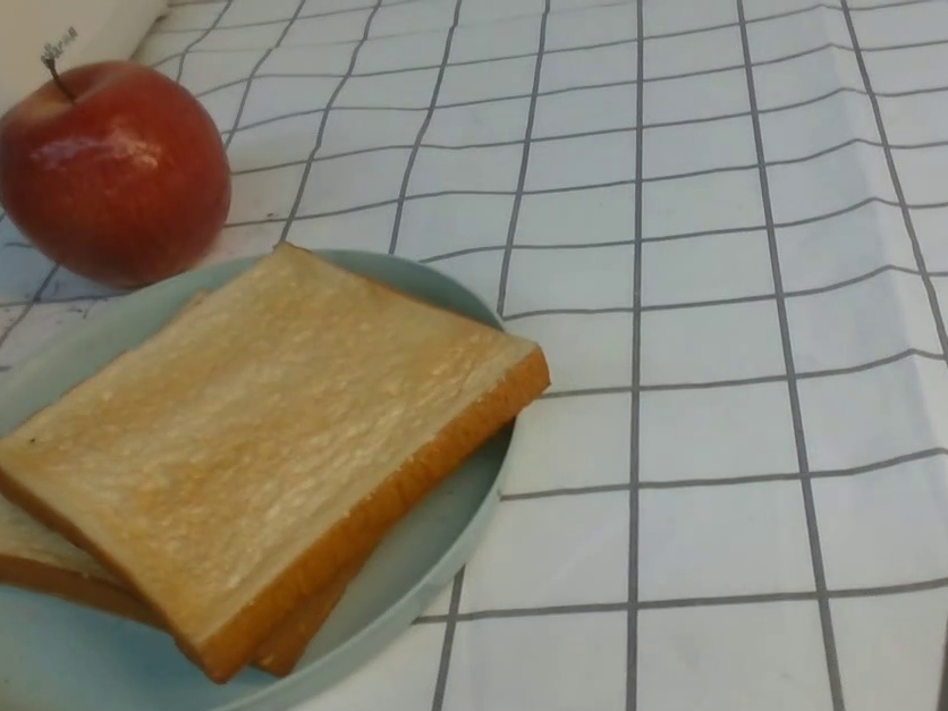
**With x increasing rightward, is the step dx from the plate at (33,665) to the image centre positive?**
Yes

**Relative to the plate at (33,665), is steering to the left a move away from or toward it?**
Toward

